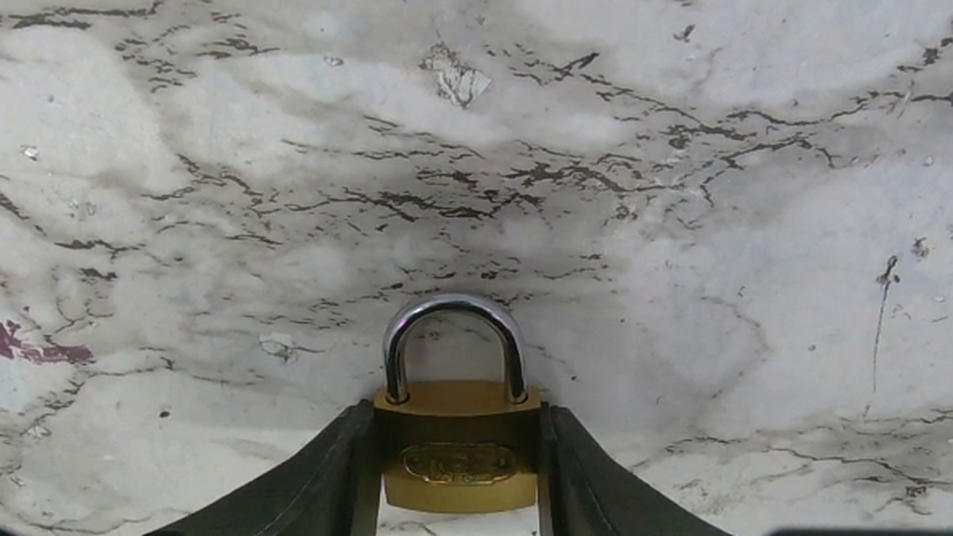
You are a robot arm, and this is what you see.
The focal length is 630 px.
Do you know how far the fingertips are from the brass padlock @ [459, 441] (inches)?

0.3 inches

